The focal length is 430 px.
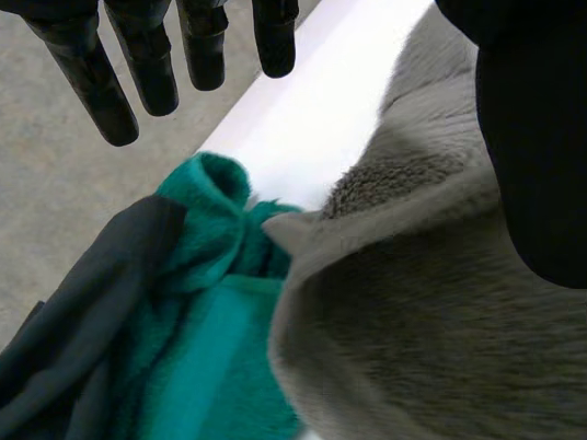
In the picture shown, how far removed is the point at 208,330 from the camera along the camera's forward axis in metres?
0.203

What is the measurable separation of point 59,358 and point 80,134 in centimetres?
43.9

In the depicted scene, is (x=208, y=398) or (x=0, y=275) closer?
(x=208, y=398)

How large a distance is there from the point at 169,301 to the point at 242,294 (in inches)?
1.92

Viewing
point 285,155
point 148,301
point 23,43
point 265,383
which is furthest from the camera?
point 23,43

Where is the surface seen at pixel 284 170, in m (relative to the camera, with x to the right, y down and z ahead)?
(-0.007, -0.038, 0.334)

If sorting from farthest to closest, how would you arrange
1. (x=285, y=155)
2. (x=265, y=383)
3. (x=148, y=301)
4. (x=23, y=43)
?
(x=23, y=43), (x=285, y=155), (x=148, y=301), (x=265, y=383)

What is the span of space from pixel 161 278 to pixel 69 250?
42.1cm

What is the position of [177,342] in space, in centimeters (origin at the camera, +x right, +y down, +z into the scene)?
(-5.9, 6.2, 21.5)

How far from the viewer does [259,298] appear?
0.192m

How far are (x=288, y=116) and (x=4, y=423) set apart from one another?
31.8cm

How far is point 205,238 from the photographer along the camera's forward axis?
0.741ft

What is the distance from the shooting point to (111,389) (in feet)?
0.628

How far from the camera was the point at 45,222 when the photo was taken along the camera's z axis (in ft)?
1.817

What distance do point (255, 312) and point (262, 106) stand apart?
0.360 m

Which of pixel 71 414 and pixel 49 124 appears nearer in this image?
pixel 71 414

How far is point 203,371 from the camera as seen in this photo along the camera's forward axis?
0.188 meters

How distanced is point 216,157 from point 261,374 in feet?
0.550

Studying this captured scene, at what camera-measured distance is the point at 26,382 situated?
0.617 feet

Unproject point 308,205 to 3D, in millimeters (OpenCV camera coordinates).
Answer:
(9, -9, 270)

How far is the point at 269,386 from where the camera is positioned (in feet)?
0.528

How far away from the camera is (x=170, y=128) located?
60.0 cm
